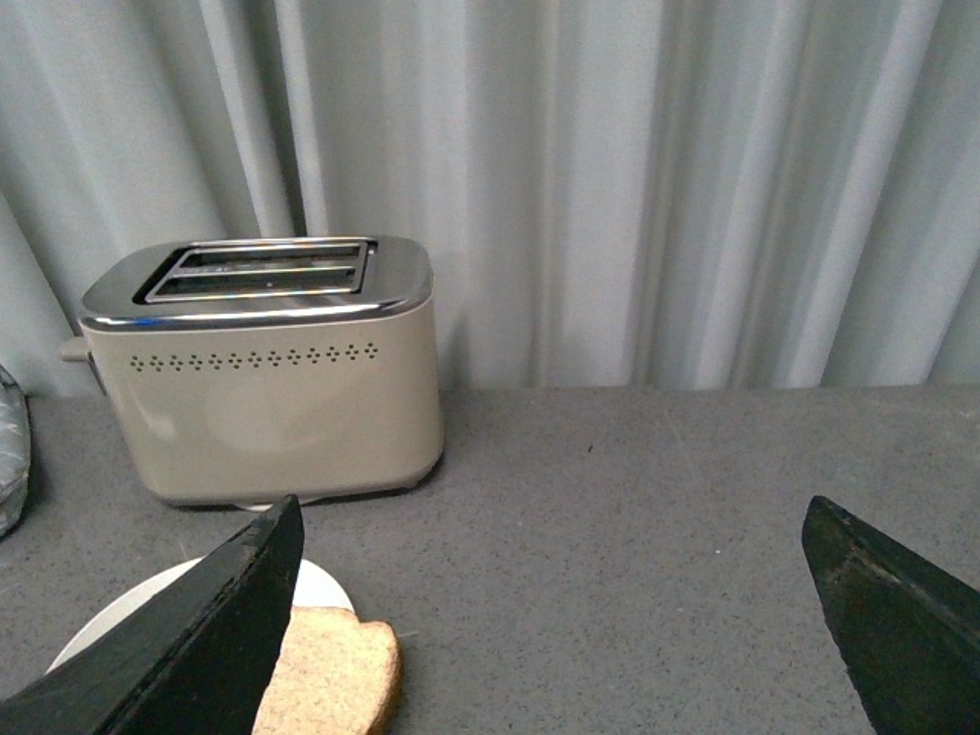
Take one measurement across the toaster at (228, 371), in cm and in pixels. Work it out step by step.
Real span ≈ 24.0 cm
Edges: (101, 380), (435, 359)
Apparent span = sqrt((435 - 101)^2 + (380 - 359)^2) = 335 px
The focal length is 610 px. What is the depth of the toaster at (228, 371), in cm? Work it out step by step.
Depth = focal length * real span / apparent span = 610 * 24.0 / 335 = 43.7 cm
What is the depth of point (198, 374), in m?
0.43
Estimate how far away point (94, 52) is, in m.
0.48
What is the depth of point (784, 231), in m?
0.62
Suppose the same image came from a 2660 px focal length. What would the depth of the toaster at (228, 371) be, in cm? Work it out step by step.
Depth = focal length * real span / apparent span = 2660 * 24.0 / 335 = 190.6 cm
